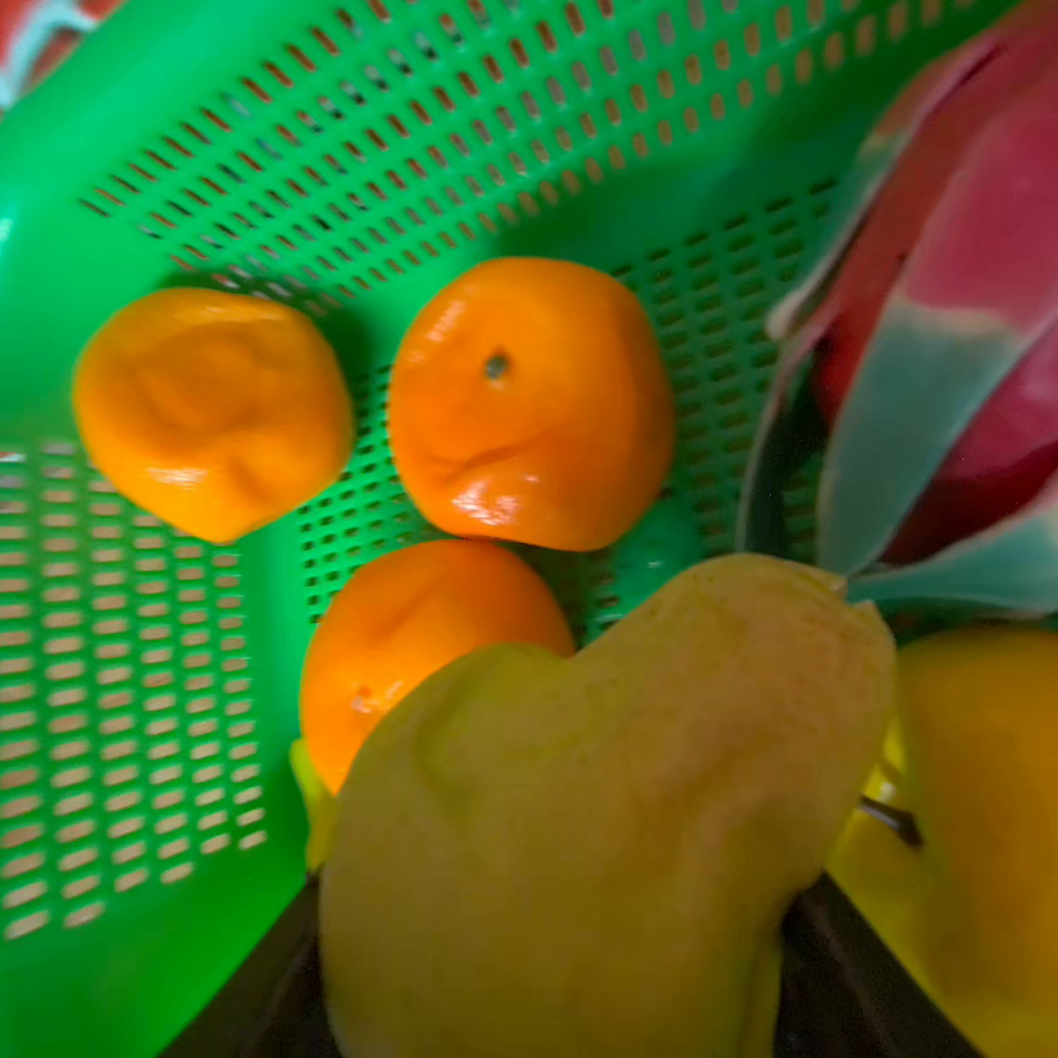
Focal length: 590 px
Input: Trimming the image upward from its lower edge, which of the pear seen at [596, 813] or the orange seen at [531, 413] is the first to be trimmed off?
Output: the pear
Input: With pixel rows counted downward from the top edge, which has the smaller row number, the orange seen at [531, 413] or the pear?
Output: the orange
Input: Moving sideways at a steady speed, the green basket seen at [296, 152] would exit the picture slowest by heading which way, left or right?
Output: right
